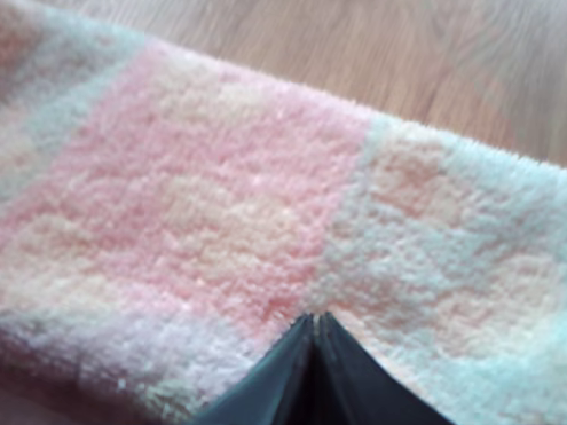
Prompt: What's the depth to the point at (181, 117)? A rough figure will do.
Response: The camera is separated from the point at (181, 117) by 17cm.

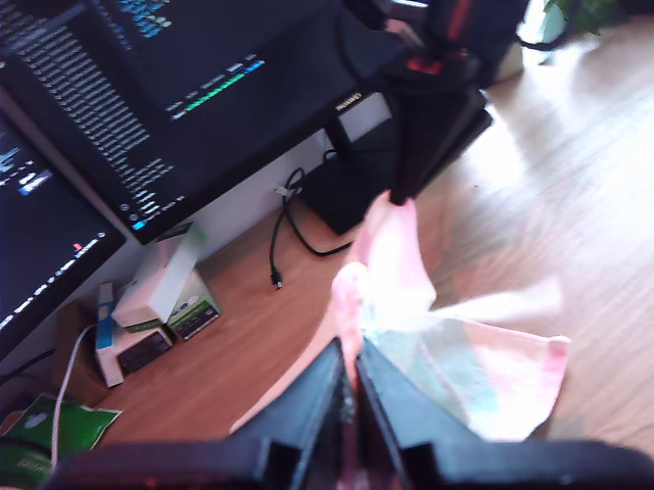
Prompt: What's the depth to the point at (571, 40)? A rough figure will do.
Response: The camera is separated from the point at (571, 40) by 64cm.

